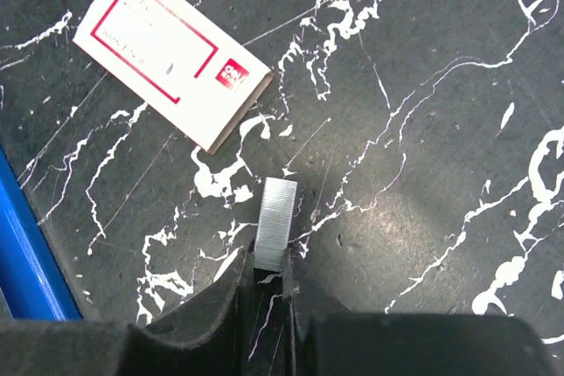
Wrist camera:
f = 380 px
**Question:** find the forward offset of the small white box at (171, 66) from the fingertips along the gripper's axis
Measure in centimetres. Use a full sentence.
**Answer:** Along where the gripper points, the separation between its tips and the small white box at (171, 66) is 5.2 centimetres.

**Question:** Estimate how far the small white box at (171, 66) sits to the left or right of the gripper tips. Measure in centimetres. Use a full sentence.
**Answer:** Centering the tool tip on the small white box at (171, 66) calls for a sideways translation of 3.5 centimetres left.

